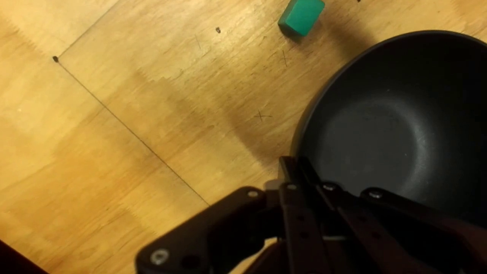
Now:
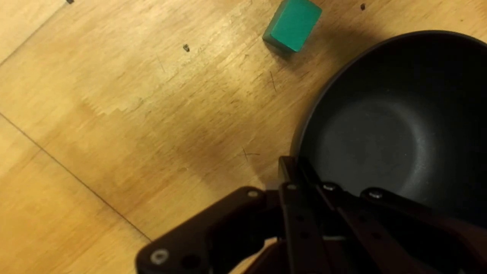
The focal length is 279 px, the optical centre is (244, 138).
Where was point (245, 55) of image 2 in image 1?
[264, 37]
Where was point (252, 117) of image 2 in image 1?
[267, 86]
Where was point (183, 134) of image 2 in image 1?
[213, 98]
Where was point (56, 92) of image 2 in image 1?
[117, 62]
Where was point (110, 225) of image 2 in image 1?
[153, 169]
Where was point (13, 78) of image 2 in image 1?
[85, 51]
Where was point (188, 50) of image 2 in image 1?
[219, 32]
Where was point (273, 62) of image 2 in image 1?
[285, 43]
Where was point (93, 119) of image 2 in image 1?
[145, 84]
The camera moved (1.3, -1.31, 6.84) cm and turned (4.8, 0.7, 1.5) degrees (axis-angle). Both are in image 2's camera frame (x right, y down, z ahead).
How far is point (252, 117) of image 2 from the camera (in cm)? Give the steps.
Same point in image 1: (267, 86)
Lens distortion: small
With the camera's turn undone = (267, 86) rotated by (-4.8, -0.7, -1.5) degrees = (262, 109)
Disparity in x = 262 - 252 = 10 px
Pixels from centre = 262 - 244 = 18 px
Depth = (focal length * move right - pixels from centre * move ahead) / disparity = (279 * 1.3 - 18 * 6.84) / 10 = (362.7 - 123.12) / 10 = 239.58 / 10 = 24.0 cm
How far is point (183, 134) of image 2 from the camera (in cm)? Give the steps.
Same point in image 1: (213, 98)
Lens distortion: small
With the camera's turn undone = (213, 98) rotated by (-4.8, -0.7, -1.5) degrees = (209, 122)
Disparity in x = 209 - 183 = 26 px
Pixels from centre = 209 - 244 = -35 px
Depth = (focal length * move right - pixels from centre * move ahead) / disparity = (279 * 1.3 - (-35) * 6.84) / 26 = (362.7 - (-239.4)) / 26 = 602.1 / 26 = 23.2 cm
